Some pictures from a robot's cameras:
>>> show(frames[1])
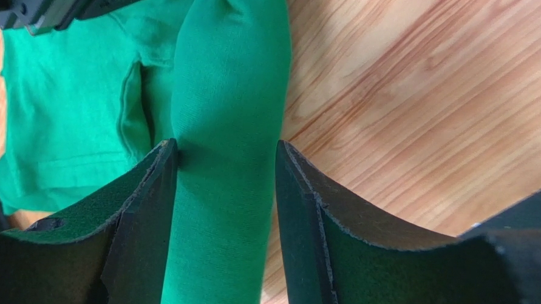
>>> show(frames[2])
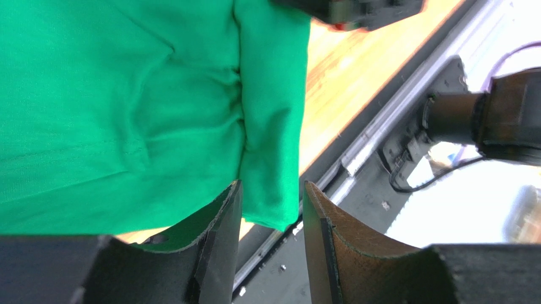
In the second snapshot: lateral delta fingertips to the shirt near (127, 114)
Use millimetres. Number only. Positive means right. -89
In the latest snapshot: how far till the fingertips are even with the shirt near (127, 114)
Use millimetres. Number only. 44
